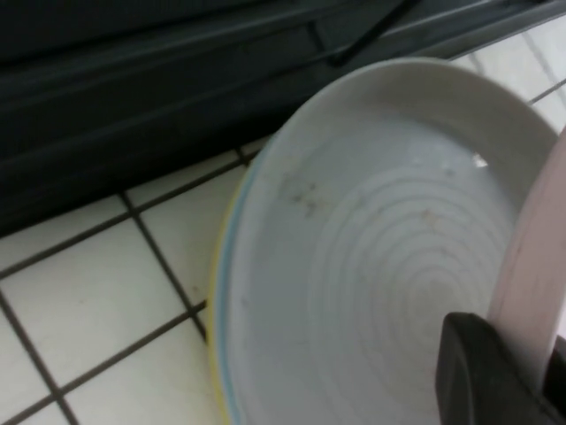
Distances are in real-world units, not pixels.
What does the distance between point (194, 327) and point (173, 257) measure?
0.028m

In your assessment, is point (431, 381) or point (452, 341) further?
point (431, 381)

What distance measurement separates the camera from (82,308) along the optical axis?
18.8 centimetres

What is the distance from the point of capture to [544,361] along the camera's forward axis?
94mm

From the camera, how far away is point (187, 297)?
207 millimetres

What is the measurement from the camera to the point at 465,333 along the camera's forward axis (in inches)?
4.04

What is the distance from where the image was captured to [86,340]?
0.612 ft

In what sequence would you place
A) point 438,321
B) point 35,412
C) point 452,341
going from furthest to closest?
point 438,321 > point 35,412 > point 452,341

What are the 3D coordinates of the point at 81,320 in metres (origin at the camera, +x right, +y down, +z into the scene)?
(-0.070, 0.036, 0.187)

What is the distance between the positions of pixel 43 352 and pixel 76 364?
0.037 feet

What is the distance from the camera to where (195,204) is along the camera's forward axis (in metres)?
0.219

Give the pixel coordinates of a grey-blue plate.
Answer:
(371,257)

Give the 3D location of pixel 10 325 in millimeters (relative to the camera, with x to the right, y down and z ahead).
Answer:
(-92, 36, 181)

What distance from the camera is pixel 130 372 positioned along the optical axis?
0.192 m

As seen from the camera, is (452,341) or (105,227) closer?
(452,341)

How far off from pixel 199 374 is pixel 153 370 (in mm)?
17

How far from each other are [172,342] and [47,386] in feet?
0.142

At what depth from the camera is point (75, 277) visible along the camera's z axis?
190mm
